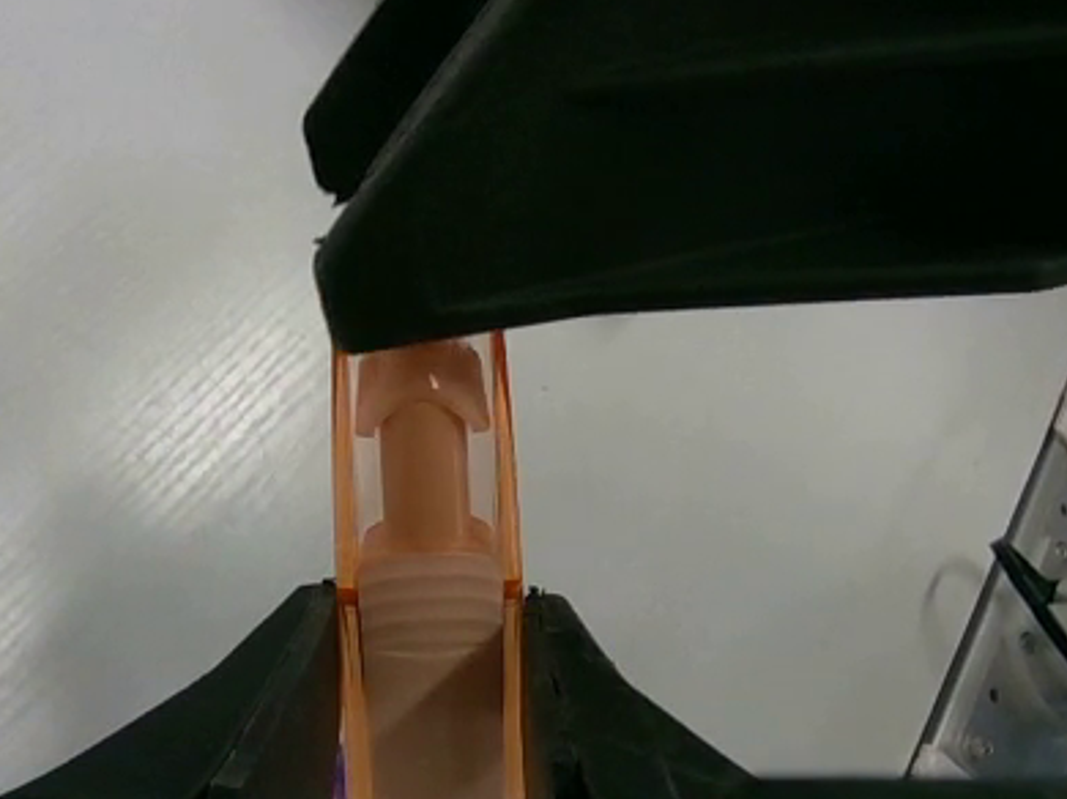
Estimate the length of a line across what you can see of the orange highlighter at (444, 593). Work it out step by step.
Real span ≈ 2.3 cm
Edge pixels: (340, 598), (521, 591)
Span in pixels = √((521 − 340)² + (598 − 591)²) = 181 px
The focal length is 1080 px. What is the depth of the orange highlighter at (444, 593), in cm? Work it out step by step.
Distance from the camera = focal length × real span ÷ span in pixels = 1080 × 2.3 ÷ 181 = 13.7 cm
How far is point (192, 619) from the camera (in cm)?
35.5
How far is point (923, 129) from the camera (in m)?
0.106
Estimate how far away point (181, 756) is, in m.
0.087
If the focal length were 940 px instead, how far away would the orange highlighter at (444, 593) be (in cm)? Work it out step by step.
Distance from the camera = focal length × real span ÷ span in pixels = 940 × 2.3 ÷ 181 = 11.9 cm
